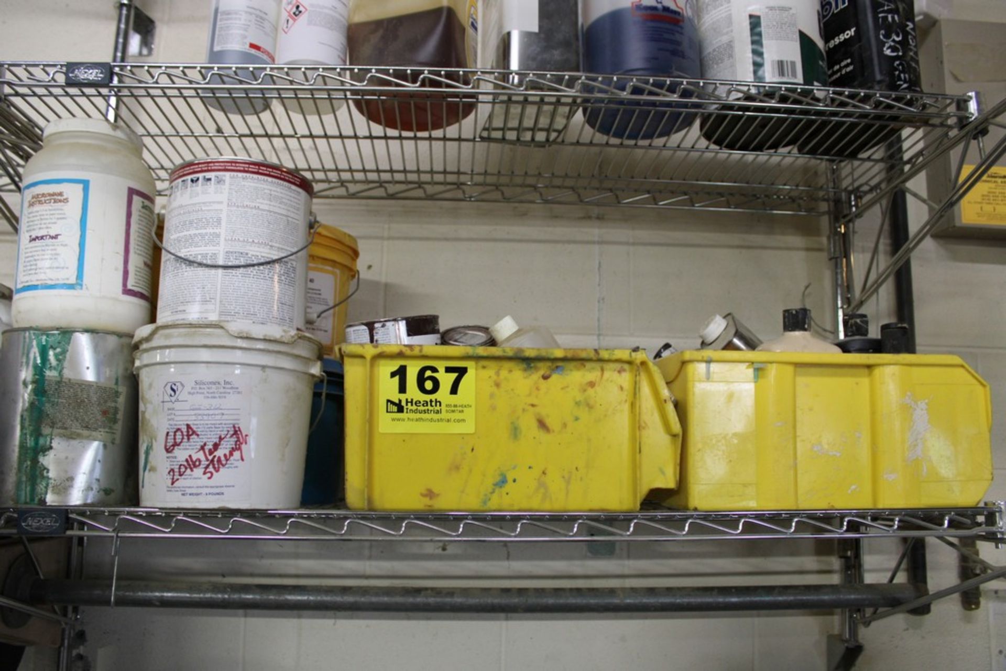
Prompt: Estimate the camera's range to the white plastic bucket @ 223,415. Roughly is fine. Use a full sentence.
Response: The distance from the camera to the white plastic bucket @ 223,415 is 846 millimeters.

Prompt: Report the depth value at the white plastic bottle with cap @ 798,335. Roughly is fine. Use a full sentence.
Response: From the lens, the white plastic bottle with cap @ 798,335 is about 981 millimeters away.

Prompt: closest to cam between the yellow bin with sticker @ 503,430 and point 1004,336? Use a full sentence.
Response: When the yellow bin with sticker @ 503,430 and point 1004,336 are compared by distance to the camera, the closer is the yellow bin with sticker @ 503,430.

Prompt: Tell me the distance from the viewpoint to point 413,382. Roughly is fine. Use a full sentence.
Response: Point 413,382 has a depth from the camera of 900 millimeters.

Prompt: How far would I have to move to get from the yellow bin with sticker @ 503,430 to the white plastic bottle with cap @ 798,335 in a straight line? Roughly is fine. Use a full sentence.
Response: The direct distance between the yellow bin with sticker @ 503,430 and the white plastic bottle with cap @ 798,335 works out to 390 millimeters.

